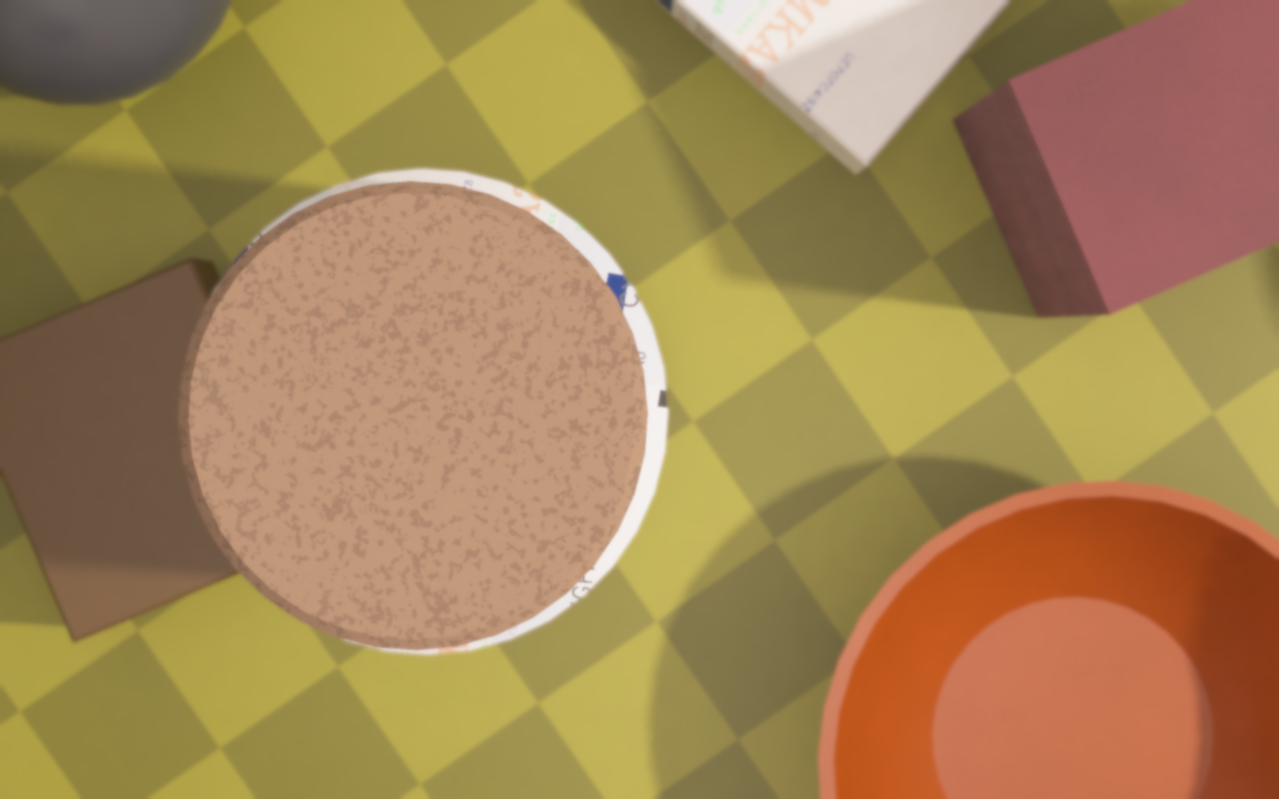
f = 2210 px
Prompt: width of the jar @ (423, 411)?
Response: 7.7 centimeters

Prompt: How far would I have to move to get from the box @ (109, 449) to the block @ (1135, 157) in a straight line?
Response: 20.9 centimeters

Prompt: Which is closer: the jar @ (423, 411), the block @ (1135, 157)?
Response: The jar

